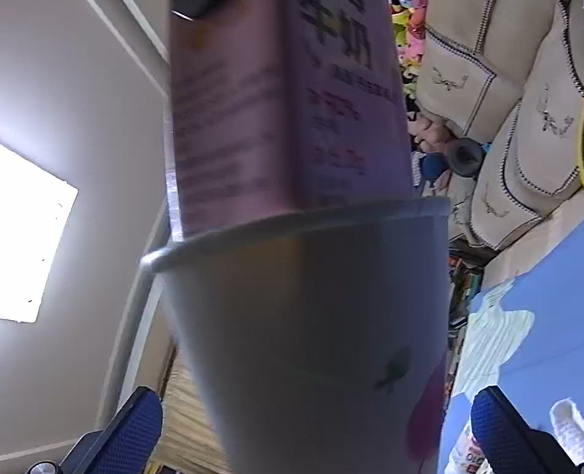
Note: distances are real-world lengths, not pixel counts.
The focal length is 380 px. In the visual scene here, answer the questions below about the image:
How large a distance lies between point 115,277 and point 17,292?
1025mm

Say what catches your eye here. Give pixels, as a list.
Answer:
- carton (290, 84)
- cup (315, 363)

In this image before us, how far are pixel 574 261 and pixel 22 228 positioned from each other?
1.802 metres

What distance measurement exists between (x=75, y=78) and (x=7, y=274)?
102.4 centimetres

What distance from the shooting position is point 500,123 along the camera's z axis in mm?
1871

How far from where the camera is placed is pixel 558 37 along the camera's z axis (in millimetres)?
952

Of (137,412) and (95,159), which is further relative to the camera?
(95,159)

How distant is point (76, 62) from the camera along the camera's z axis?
5.188ft

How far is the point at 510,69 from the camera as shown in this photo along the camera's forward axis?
1.504 m

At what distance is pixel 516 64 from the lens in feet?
4.750

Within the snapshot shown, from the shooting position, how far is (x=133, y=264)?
101.11 inches

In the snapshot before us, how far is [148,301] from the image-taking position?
2731 mm

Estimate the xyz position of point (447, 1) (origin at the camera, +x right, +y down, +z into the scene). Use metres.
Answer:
(0.687, -1.118, 1.408)

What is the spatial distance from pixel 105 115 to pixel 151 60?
480mm

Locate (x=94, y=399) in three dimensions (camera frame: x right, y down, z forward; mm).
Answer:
(-1468, 1135, 2333)

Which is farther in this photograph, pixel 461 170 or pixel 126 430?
pixel 461 170

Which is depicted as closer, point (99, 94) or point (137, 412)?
point (137, 412)

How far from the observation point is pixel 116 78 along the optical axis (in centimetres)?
191.1
